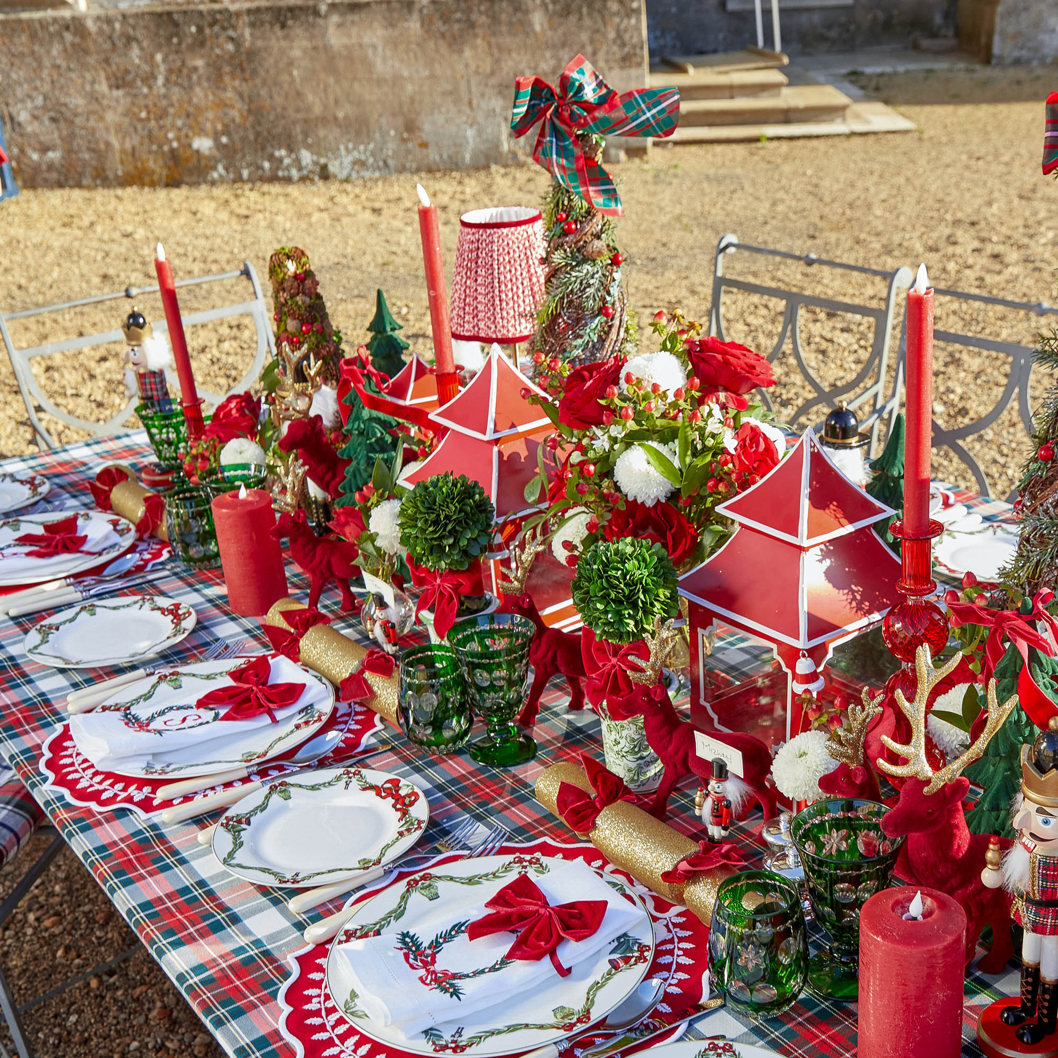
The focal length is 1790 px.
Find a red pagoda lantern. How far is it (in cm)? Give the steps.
Pixel: (787, 591)
Opposite edges: (733, 728), (835, 467)
Size in pixels = √((835 − 733)² + (728 − 467)²) = 280 px
Real size ≈ 28.1 cm
Distance = focal length × real size ÷ size in pixels = 1790 × 28.1 ÷ 280 = 179.6 cm
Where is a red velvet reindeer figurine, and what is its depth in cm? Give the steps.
Pixel: (946, 818)
Opposite edges: (920, 646), (984, 970)
Size in pixels = √((984 − 920)² + (970 − 646)²) = 330 px
Real size ≈ 28.8 cm
Distance = focal length × real size ÷ size in pixels = 1790 × 28.8 ÷ 330 = 156.2 cm
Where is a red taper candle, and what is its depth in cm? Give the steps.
Pixel: (918, 406)
Opposite edges: (914, 535), (920, 264)
Size in pixels = √((920 − 914)² + (535 − 264)²) = 271 px
Real size ≈ 23.9 cm
Distance = focal length × real size ÷ size in pixels = 1790 × 23.9 ÷ 271 = 157.9 cm
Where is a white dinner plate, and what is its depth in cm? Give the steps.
Pixel: (183, 714)
Opposite edges: (71, 727), (325, 720)
Size in pixels = √((325 − 71)² + (727 − 720)²) = 254 px
Real size ≈ 29.2 cm
Distance = focal length × real size ÷ size in pixels = 1790 × 29.2 ÷ 254 = 205.8 cm
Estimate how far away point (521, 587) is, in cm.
206.5
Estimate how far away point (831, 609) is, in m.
1.777
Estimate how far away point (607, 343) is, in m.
2.393
